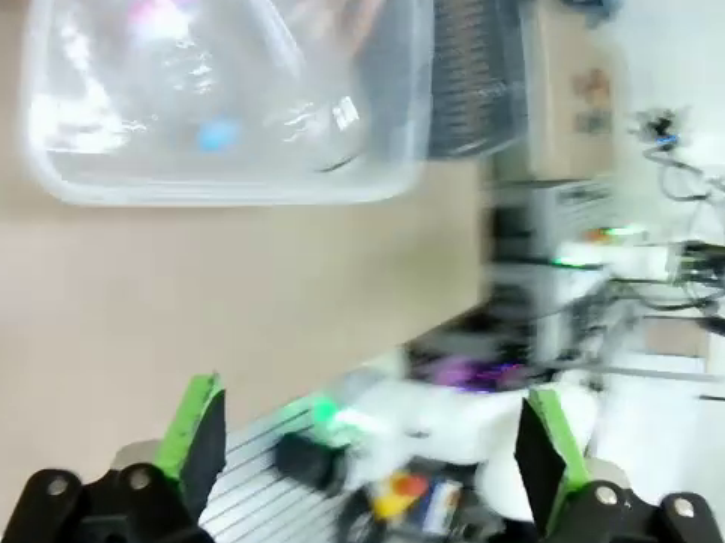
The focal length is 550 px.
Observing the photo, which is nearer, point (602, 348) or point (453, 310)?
point (453, 310)

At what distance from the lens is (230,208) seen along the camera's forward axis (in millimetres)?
538

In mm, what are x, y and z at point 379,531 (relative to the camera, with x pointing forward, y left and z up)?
(968, -36, -500)

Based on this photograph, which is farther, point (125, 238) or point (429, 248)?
point (429, 248)

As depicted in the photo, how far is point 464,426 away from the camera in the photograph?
769 mm

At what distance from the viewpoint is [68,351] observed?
1.347 feet

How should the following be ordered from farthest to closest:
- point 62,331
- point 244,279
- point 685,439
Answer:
1. point 685,439
2. point 244,279
3. point 62,331

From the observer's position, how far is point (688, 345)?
6.143ft

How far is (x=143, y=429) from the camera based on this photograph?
1.546 ft

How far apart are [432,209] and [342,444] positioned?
0.404 meters

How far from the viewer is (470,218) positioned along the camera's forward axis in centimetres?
92.9

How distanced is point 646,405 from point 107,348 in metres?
2.391

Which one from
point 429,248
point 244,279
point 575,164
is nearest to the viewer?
point 244,279

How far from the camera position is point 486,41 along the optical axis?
784mm

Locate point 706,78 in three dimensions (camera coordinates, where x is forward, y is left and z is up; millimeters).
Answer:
(2247, -1738, 954)

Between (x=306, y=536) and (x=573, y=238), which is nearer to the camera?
(x=306, y=536)

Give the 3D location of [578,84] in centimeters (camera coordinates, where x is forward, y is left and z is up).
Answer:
(169.6, -74.3, 63.3)

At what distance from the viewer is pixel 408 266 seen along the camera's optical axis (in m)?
0.788

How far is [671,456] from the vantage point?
91.08 inches

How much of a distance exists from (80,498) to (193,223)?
0.435m

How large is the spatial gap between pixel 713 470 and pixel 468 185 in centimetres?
233.5

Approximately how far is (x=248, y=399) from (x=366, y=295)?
0.725 feet

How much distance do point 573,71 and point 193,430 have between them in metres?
1.850
